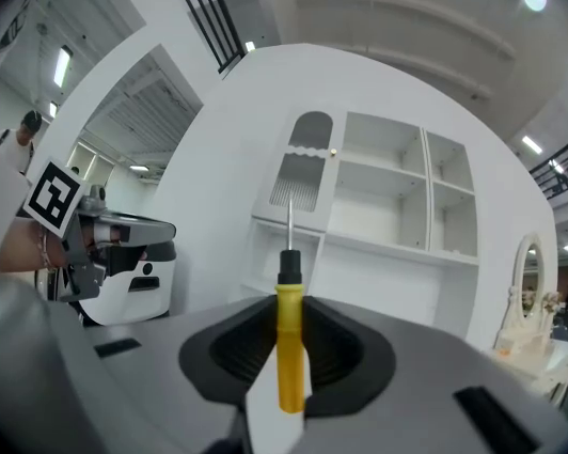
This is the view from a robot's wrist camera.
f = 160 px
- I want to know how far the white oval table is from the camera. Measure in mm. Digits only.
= not found
- Give a pixel on a screwdriver, and its distance along the optical axis in mm.
= x=289, y=348, 101 millimetres
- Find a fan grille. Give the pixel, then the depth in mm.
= can't see any fan grille
